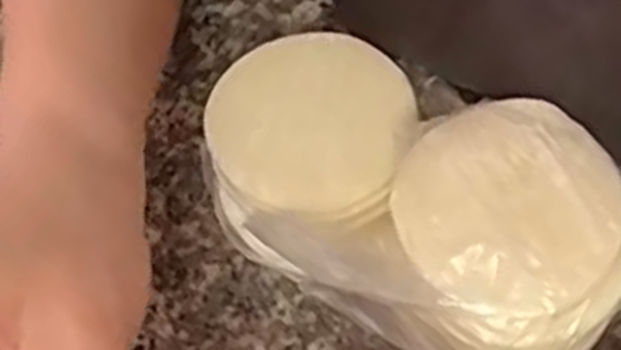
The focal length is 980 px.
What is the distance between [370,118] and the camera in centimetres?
31.8

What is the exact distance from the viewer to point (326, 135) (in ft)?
1.037

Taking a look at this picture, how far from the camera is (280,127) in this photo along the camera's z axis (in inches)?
12.53

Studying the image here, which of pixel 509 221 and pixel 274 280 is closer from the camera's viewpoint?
pixel 509 221

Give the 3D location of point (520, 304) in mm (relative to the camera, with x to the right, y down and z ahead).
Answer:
(56, 35, 261)

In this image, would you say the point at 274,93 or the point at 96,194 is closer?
the point at 96,194

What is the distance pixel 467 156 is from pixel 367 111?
53 mm

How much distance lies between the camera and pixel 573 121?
277 millimetres

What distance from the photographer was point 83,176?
0.818ft

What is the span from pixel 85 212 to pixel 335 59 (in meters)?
0.115

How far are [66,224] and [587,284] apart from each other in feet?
0.451

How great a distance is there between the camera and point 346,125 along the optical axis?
0.317 m

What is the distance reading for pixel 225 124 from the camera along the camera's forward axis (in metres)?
0.320

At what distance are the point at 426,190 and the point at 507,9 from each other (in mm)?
59

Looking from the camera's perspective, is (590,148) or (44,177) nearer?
(44,177)

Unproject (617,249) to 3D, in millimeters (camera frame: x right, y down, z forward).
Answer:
(84, 20, 264)

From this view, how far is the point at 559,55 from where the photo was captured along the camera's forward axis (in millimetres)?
276

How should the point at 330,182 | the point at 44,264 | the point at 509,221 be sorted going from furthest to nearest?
the point at 330,182 > the point at 509,221 > the point at 44,264

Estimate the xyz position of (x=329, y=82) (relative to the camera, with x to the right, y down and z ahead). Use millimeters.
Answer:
(6, -31, 324)

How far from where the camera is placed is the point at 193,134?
1.190 ft

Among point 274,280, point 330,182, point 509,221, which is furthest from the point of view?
point 274,280

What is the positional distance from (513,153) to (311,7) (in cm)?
13.3
